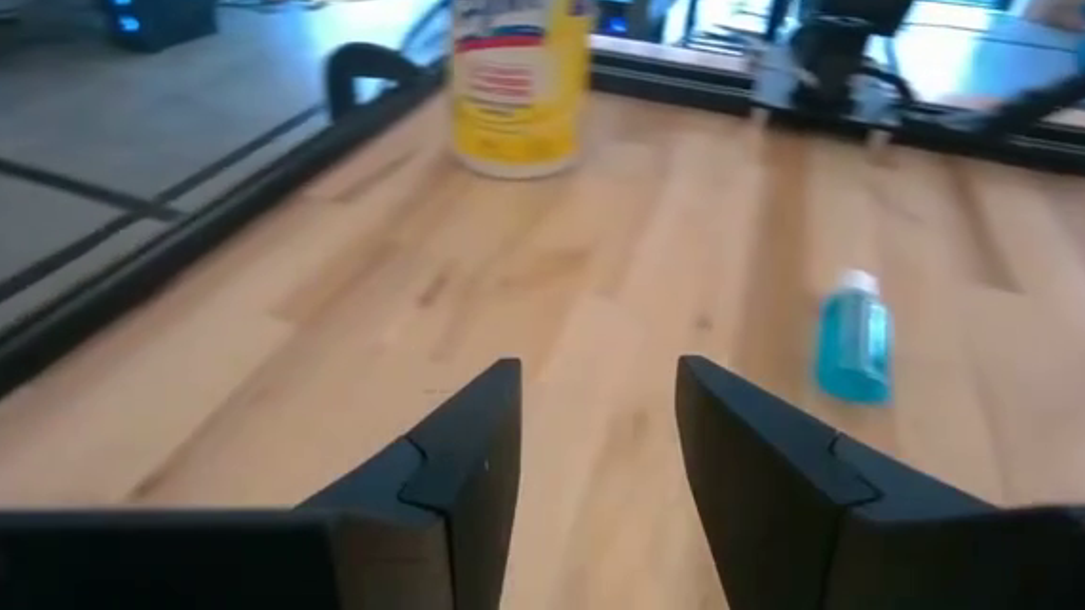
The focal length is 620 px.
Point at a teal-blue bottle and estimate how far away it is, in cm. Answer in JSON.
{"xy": [856, 322], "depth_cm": 33.0}
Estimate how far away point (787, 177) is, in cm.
50.2
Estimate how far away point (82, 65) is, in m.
3.003
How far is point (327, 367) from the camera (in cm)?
31.3
